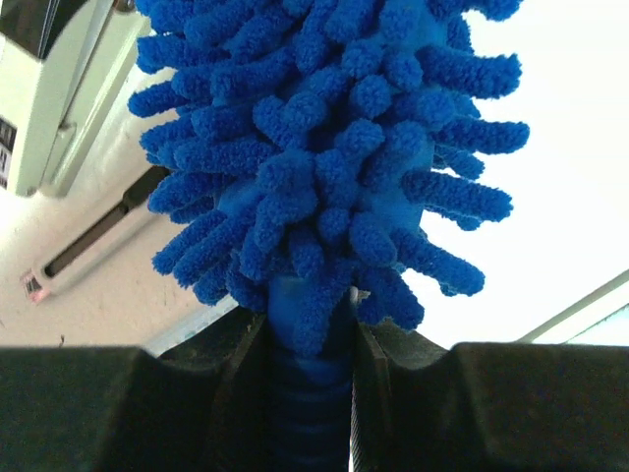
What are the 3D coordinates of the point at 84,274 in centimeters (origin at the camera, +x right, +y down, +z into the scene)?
(-15.0, 2.5, 24.8)

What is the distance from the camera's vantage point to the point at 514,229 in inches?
8.28

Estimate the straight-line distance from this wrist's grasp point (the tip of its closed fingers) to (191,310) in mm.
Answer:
126

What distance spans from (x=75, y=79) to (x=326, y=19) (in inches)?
7.20

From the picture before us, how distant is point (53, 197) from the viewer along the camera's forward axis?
242mm

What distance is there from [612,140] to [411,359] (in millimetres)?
197

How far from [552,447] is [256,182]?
0.08m

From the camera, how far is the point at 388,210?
9.2 cm

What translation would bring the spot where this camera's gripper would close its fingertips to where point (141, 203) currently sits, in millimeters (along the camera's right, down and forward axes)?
(-99, -37, 75)

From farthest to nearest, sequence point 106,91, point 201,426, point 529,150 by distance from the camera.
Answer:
1. point 106,91
2. point 529,150
3. point 201,426

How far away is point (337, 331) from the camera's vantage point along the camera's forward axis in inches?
3.83

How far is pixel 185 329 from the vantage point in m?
0.24

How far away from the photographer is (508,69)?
2.98 inches

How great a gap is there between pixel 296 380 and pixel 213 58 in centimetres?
8.3

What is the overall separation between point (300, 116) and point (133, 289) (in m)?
0.21

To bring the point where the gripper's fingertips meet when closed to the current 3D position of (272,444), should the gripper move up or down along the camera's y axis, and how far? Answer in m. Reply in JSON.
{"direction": "down", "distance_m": 0.038}

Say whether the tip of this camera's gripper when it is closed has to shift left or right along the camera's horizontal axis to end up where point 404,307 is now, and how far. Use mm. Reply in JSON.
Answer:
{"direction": "right", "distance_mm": 22}

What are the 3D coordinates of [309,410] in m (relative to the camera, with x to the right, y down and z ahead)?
(-0.001, 0.045, 0.098)

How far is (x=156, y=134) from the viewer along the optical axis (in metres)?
0.10

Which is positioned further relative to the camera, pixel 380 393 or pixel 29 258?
pixel 29 258

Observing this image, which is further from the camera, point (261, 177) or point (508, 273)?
point (508, 273)

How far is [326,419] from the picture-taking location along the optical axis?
9.9cm

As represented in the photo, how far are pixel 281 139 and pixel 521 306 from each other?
19.0 centimetres

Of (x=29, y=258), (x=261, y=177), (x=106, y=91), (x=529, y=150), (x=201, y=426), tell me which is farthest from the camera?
(x=29, y=258)

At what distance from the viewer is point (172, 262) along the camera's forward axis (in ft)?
0.34

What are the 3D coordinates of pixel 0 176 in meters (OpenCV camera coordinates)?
(-0.173, -0.033, 0.211)

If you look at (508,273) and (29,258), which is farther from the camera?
(29,258)
